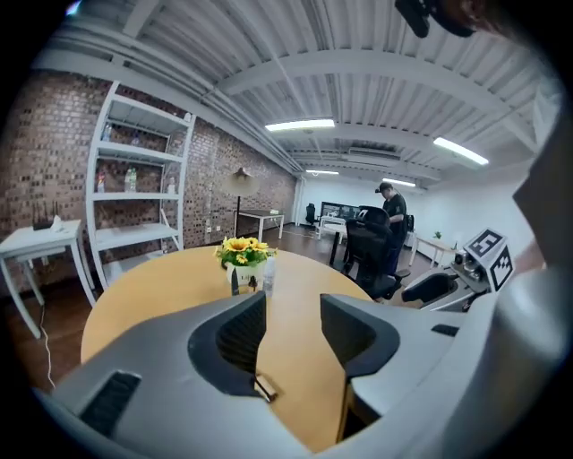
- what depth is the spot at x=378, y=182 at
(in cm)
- Approximately 473.8 centimeters
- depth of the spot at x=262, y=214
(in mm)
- Approximately 3028 millimeters
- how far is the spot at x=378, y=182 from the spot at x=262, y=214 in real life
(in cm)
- Approximately 476.3 centimeters
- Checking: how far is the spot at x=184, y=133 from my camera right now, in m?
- Approximately 1.556 meters
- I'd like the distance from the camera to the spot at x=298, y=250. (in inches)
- Approximately 127.5 inches
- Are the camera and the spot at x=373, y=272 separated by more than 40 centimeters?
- Yes
